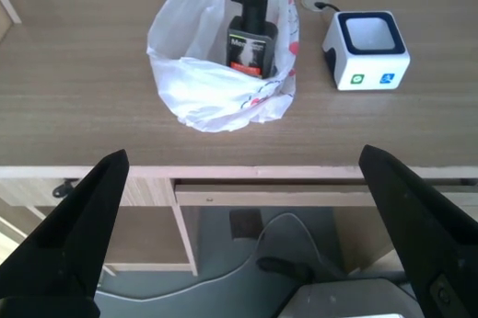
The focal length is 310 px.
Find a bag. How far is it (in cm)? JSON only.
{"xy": [217, 99], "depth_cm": 39.0}
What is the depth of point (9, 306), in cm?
6.5
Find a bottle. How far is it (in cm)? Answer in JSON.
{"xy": [252, 35], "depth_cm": 39.1}
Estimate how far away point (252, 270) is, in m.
1.022
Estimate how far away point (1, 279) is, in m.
0.071
